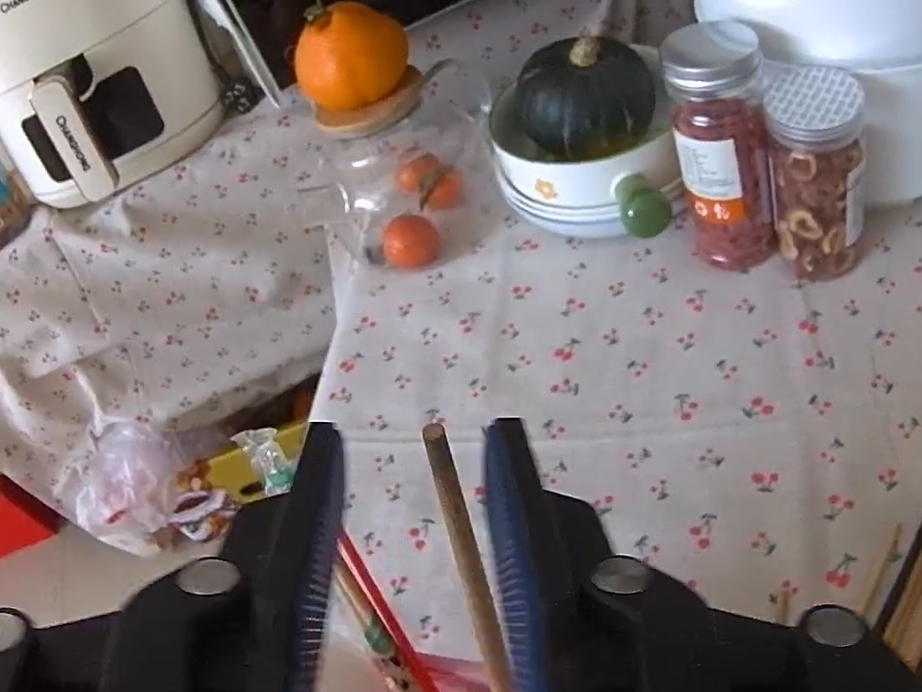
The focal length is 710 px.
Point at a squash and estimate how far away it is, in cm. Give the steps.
Location: (351, 48)
Edge pixels: (314, 103), (368, 6)
Apparent size = sqrt((368 - 314)**2 + (103 - 6)**2) = 111 px
Real size ~ 7.8 cm
Depth = focal length * real size / apparent size = 710 * 7.8 / 111 = 49.9 cm
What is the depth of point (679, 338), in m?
0.406
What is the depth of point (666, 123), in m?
0.449
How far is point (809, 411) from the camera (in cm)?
33.3
